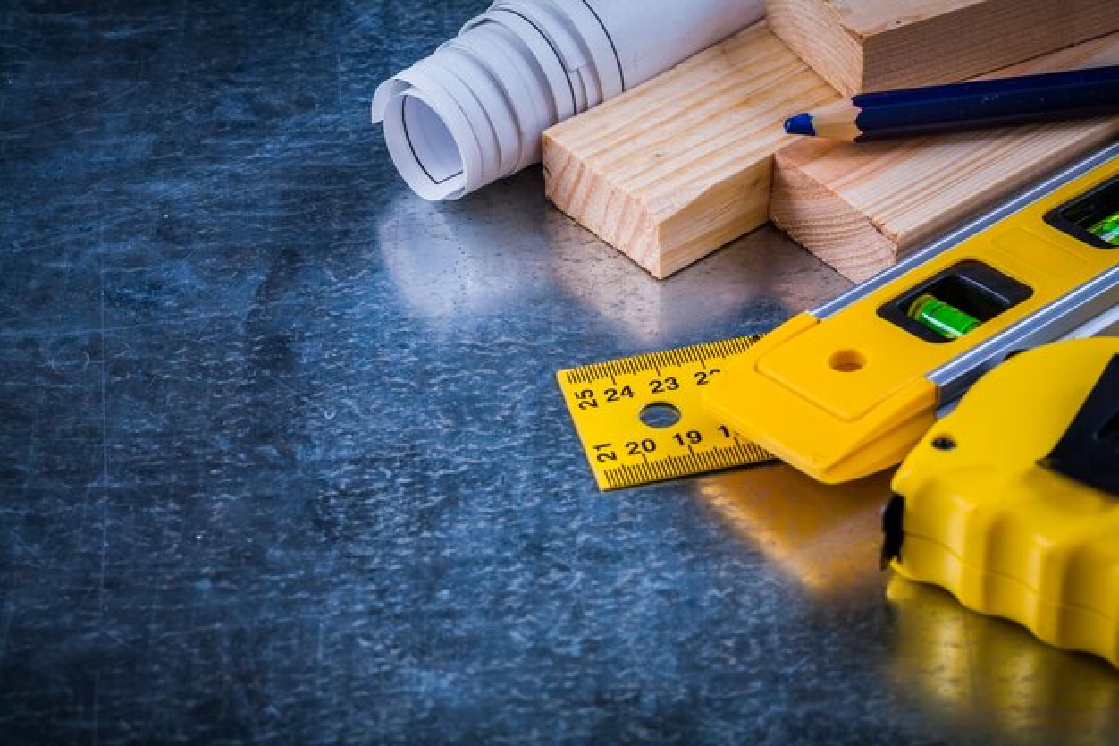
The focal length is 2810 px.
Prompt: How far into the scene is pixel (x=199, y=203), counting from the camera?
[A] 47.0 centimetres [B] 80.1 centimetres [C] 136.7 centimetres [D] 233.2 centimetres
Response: [B]

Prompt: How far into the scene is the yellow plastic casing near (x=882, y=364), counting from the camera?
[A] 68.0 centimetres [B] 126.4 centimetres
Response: [A]

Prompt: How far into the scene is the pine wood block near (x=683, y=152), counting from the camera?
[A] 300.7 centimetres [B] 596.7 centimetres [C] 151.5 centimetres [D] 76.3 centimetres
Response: [D]

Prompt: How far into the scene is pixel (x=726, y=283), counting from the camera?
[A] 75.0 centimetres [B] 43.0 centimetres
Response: [A]

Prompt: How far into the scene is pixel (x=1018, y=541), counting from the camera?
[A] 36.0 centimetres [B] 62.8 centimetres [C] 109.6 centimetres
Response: [B]

